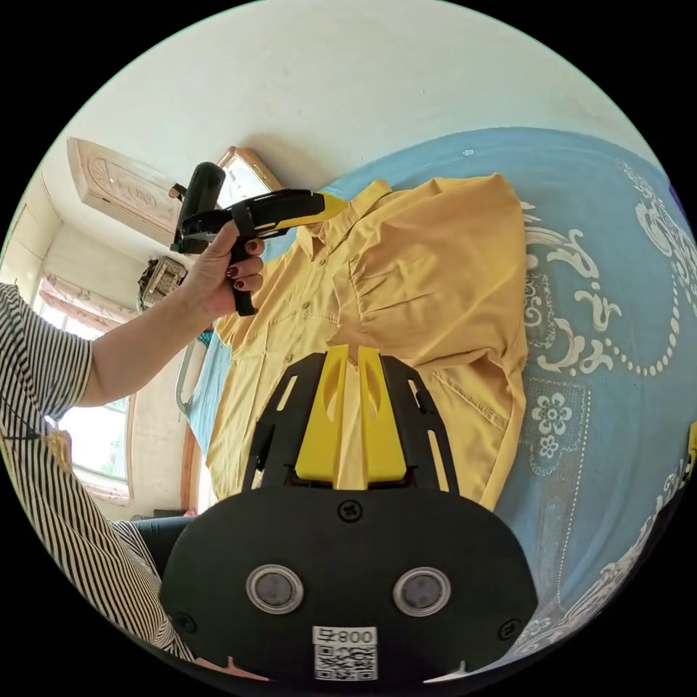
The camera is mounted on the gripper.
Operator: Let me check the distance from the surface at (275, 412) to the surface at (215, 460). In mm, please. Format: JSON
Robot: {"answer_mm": 558}
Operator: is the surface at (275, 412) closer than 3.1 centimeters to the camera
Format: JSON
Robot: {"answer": false}
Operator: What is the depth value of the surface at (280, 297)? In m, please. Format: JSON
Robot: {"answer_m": 0.444}
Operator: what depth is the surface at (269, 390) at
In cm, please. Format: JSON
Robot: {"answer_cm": 35.8}
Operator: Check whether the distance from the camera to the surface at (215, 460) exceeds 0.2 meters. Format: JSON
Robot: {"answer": true}
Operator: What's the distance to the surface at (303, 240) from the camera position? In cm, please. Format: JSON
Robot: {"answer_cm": 41.9}
